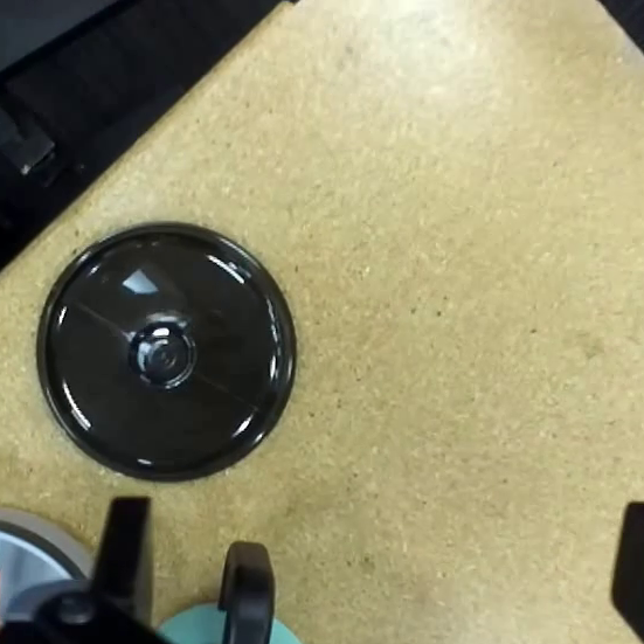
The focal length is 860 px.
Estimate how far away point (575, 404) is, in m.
0.42
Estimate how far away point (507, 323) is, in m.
0.41
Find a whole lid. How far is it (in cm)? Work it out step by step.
Position in the image: (220, 399)
Edge pixels: (37, 352), (295, 352)
Size in pixels = 295 − 37 = 258 px
Actual size ≈ 12.2 cm
Depth = focal length × actual size ÷ size in pixels = 860 × 12.2 ÷ 258 = 40.7 cm
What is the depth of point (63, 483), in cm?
42.2
